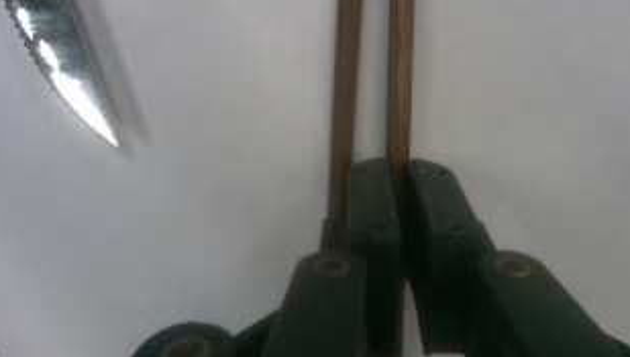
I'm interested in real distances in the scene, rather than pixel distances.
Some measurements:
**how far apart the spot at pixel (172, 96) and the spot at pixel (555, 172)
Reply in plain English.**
The spot at pixel (172, 96) and the spot at pixel (555, 172) are 3.9 inches apart.

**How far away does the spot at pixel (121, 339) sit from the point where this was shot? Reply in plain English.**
The spot at pixel (121, 339) sits 4.9 inches from the camera.

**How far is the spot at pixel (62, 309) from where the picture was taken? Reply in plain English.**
The camera's distance to the spot at pixel (62, 309) comes out to 4.9 inches.

